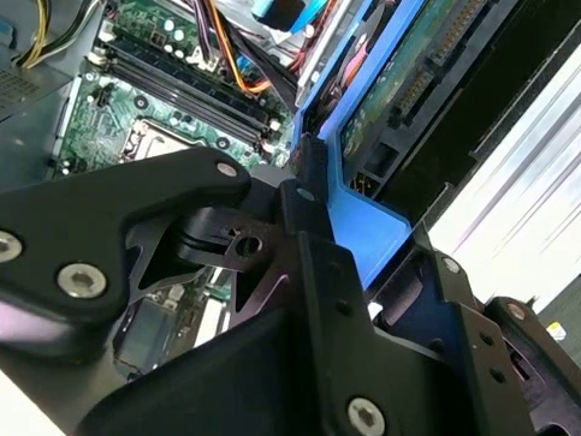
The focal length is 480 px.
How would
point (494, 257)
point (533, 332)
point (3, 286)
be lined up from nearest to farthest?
point (3, 286)
point (533, 332)
point (494, 257)

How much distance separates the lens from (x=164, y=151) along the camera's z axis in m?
0.421

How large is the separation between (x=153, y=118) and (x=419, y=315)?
1.153 ft

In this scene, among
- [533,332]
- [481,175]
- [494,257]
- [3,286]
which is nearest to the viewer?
[3,286]

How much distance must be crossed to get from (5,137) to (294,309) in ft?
1.079

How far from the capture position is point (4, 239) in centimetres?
6.8

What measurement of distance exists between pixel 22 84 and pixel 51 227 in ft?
1.149

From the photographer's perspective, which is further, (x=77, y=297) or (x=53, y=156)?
(x=53, y=156)

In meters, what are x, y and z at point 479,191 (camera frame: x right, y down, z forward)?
(0.182, -0.025, 0.448)

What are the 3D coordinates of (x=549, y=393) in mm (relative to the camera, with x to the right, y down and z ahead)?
(55, 37, 97)

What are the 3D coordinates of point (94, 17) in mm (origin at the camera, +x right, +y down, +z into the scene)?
(-152, -156, 376)

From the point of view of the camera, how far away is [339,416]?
0.062 m

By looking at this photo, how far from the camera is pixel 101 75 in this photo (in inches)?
15.49

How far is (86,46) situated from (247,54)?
15.0 cm

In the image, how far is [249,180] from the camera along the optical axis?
0.366 ft

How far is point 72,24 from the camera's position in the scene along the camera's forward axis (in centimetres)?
37.4

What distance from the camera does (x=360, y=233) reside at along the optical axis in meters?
0.136

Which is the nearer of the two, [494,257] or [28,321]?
[28,321]

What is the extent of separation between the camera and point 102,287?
0.068 metres

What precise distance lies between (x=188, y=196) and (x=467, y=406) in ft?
0.208

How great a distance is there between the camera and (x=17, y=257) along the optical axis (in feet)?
0.216

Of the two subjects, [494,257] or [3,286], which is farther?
[494,257]

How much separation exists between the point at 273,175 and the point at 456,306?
59 millimetres
